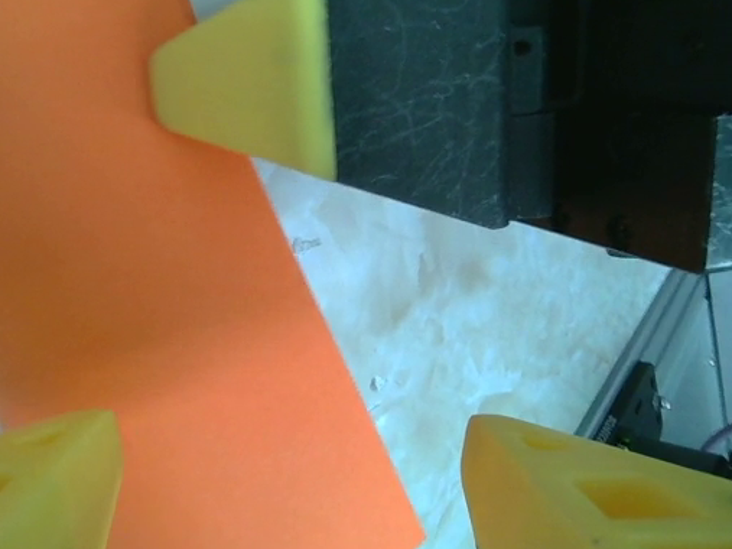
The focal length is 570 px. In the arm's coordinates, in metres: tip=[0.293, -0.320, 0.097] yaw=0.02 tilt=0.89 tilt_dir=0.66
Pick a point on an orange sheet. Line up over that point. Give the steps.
Orange sheet: at (100, 262)
Spot straight below the gripper: (134, 384)
Error right in the picture ≈ -0.008 m
Error up in the picture ≈ 0.028 m
Picture right, in the arm's axes = (cos(yaw), sin(yaw)) = (cos(0.02), sin(0.02)) = (1.000, 0.020)
Picture up, in the arm's axes = (-sin(yaw), cos(yaw)) = (-0.020, 1.000)
Move = error right × picture right + error up × picture up = -0.008 × (1.000, 0.020) + 0.028 × (-0.020, 1.000) = (-0.009, 0.028) m
New position = tip + move = (0.293, -0.320) + (-0.009, 0.028) = (0.284, -0.292) m
Distance to move = √((-0.009)² + 0.028²) = 0.029 m
Already lined up (within 0.02 m)? 0.029 ≥ 0.02, so no
